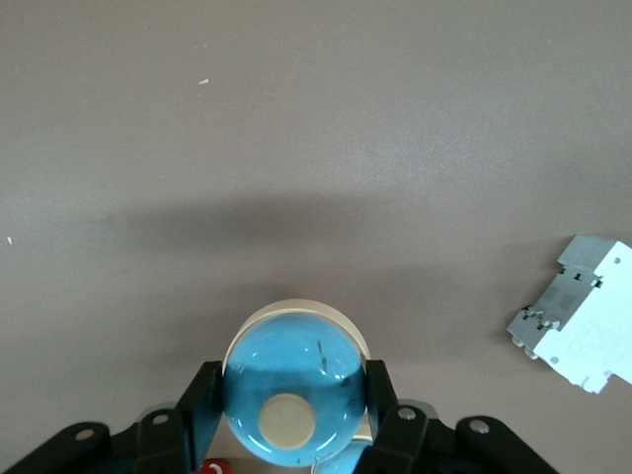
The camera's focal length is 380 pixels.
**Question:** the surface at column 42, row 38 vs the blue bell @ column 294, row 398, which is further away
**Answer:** surface at column 42, row 38

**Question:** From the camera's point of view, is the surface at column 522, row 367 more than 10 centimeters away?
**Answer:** yes

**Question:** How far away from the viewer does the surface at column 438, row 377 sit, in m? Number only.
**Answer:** 0.244

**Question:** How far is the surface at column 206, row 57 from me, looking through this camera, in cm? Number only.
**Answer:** 22.9

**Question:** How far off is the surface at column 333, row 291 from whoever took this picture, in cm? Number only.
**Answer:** 24.2

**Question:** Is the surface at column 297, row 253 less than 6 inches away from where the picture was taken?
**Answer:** no

